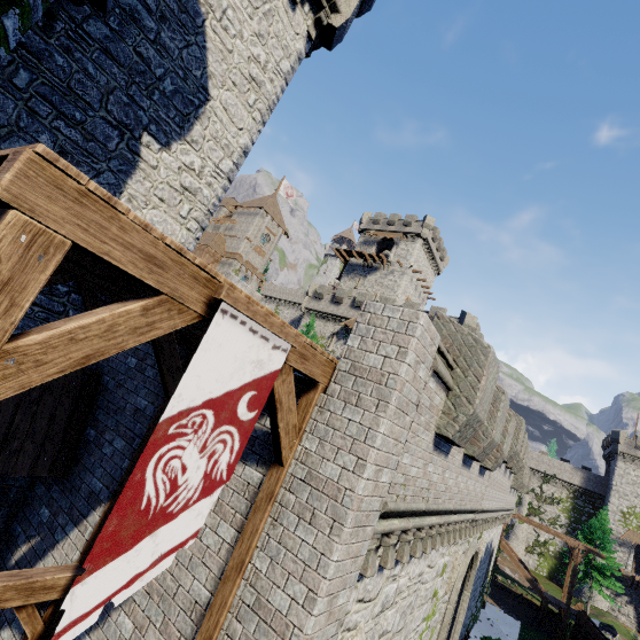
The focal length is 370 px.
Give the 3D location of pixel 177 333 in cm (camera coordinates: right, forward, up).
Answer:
(-276, 724, -25)

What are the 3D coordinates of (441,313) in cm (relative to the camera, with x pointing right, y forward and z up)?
(243, 724, 13)

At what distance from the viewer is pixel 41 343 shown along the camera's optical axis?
246 centimetres

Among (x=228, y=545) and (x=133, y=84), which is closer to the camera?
(x=228, y=545)

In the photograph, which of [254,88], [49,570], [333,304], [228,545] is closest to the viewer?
[228,545]

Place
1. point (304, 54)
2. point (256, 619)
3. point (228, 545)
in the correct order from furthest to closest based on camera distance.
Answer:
point (304, 54)
point (228, 545)
point (256, 619)

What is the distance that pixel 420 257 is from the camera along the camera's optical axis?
5097 cm

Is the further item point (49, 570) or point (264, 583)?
point (49, 570)

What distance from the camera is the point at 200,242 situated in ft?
176

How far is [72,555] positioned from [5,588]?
122 centimetres

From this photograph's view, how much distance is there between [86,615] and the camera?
289cm

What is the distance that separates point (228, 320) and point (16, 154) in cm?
180

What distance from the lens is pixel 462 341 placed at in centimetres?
681

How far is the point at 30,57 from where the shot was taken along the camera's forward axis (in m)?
6.20

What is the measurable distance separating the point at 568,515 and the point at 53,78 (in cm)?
7090

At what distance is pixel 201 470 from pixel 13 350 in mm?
1829

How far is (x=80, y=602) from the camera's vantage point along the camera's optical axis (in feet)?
9.28

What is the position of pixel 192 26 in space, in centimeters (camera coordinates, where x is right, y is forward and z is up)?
(-283, 812, 653)

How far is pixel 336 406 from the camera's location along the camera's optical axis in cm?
498

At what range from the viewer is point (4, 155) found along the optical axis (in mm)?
2496

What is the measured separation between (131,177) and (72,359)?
6.56m

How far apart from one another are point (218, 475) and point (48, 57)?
7.58 metres
